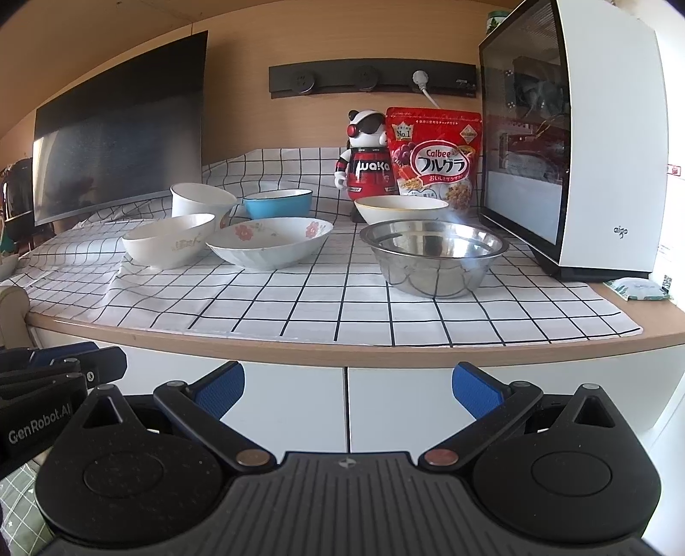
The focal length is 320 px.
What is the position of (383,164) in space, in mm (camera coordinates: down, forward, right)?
(-250, 607, 69)

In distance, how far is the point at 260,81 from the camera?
652mm

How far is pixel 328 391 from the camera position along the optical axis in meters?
0.250

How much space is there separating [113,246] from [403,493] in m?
0.678

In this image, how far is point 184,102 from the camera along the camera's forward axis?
582mm

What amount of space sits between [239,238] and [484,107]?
56.8 cm

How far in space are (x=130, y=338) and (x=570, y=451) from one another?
0.355 metres

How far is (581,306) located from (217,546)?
0.389 metres

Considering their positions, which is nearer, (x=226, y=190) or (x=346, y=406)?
(x=346, y=406)

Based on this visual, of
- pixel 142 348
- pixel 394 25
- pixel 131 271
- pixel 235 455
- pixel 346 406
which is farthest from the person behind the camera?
pixel 394 25

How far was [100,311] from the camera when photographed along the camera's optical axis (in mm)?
304

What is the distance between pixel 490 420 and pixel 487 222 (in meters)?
0.655

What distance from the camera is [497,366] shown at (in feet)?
0.811

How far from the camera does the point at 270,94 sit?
0.664 meters

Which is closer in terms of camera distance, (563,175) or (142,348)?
(142,348)

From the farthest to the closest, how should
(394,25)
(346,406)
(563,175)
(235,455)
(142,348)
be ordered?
(394,25) > (563,175) > (142,348) > (346,406) > (235,455)

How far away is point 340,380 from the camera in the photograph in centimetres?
25.5

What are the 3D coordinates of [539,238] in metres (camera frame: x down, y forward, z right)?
(-0.073, 0.405, 0.277)

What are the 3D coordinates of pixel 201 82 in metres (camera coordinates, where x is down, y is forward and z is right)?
(-0.475, 0.566, -0.342)

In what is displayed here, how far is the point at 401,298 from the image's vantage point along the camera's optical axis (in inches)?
13.10

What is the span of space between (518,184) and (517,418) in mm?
525

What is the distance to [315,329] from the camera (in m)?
0.281

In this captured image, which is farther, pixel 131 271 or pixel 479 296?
pixel 131 271
